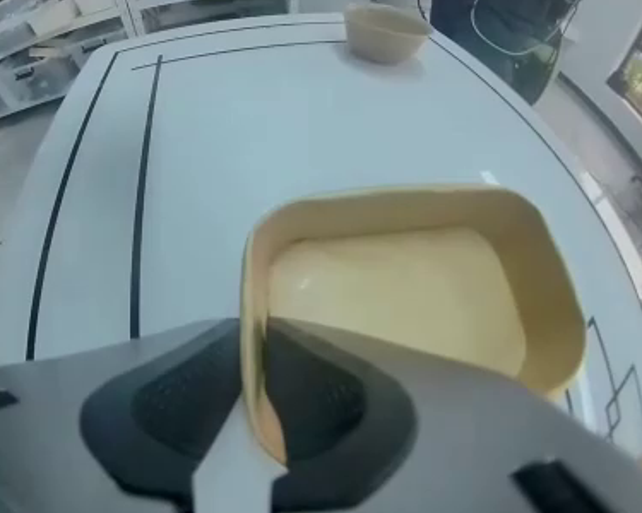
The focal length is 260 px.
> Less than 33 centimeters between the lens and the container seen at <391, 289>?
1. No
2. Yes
2.
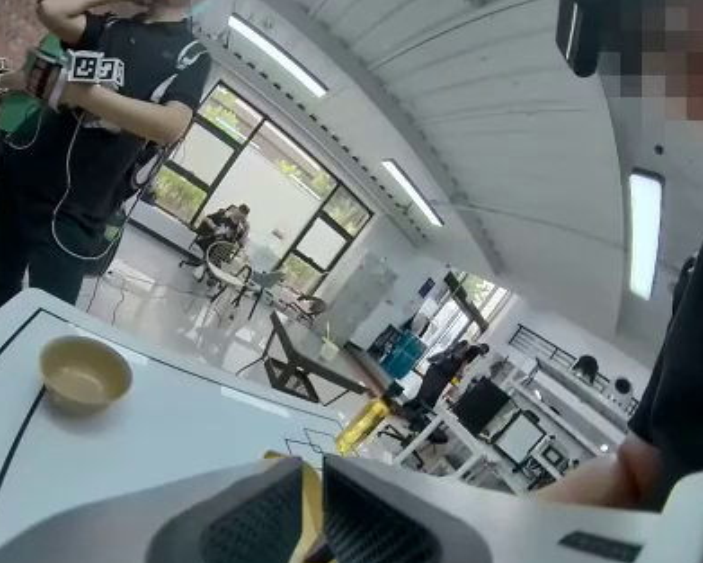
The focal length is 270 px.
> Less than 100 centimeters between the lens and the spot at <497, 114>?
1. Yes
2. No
2.
